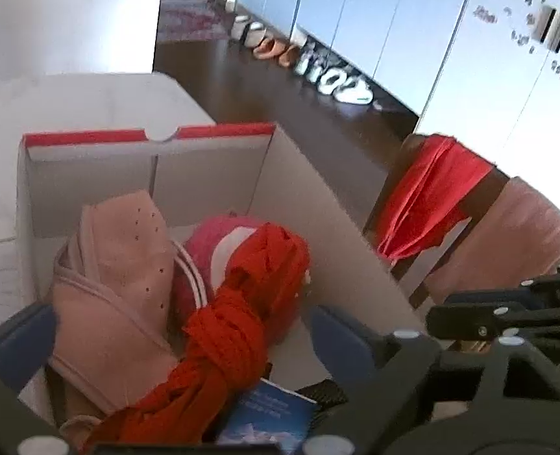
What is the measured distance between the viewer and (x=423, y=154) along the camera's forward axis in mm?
590

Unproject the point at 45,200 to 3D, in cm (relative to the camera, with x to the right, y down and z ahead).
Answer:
(-16.1, -1.7, 30.6)

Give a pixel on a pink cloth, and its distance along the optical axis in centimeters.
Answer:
[121, 274], 26.8 centimeters

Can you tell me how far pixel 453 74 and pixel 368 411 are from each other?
178.8 cm

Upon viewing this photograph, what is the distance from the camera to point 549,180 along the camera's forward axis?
1.44 m

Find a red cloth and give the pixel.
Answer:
[432, 196]

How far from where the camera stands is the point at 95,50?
1127 mm

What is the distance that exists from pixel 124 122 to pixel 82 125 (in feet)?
0.14

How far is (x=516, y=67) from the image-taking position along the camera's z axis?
56.64 inches

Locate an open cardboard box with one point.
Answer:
(286, 158)

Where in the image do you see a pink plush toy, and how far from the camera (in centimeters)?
(218, 239), 29.3 centimeters

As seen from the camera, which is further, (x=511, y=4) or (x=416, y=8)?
(x=416, y=8)

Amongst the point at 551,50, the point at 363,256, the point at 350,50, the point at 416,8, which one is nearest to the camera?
the point at 363,256

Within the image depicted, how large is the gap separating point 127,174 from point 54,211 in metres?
0.06

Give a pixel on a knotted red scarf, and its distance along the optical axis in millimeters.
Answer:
[231, 326], 234 millimeters

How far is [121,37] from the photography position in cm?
114.6

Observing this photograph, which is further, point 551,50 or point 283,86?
point 283,86

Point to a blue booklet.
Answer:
[270,411]

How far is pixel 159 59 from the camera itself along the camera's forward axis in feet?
6.68

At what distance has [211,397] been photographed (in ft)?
0.71

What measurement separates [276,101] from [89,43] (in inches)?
40.31

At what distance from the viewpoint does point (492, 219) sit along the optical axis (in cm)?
53.5

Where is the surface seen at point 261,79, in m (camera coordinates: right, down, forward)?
(-0.071, -0.664, 2.120)
